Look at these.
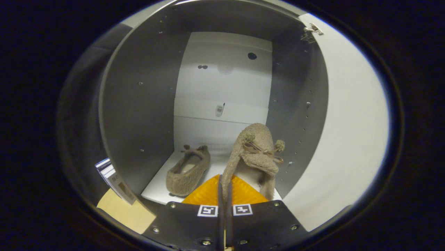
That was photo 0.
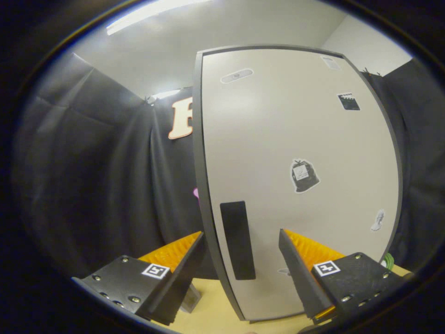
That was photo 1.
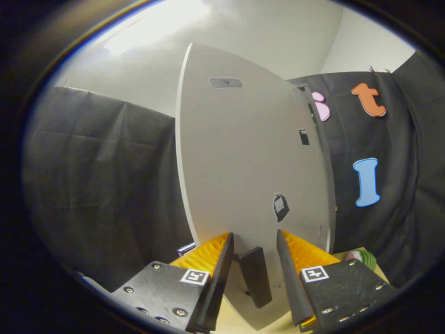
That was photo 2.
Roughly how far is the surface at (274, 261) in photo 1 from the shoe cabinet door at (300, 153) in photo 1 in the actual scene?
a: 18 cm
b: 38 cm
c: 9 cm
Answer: a
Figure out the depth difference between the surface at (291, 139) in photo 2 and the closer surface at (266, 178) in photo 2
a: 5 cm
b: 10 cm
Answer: a
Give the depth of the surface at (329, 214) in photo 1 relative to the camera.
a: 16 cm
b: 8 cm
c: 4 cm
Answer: a
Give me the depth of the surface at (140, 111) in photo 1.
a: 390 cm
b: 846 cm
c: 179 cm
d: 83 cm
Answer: d
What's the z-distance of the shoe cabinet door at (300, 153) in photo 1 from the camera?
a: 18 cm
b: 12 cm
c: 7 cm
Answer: a
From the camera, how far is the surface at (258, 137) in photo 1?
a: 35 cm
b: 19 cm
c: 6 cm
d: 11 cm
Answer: b
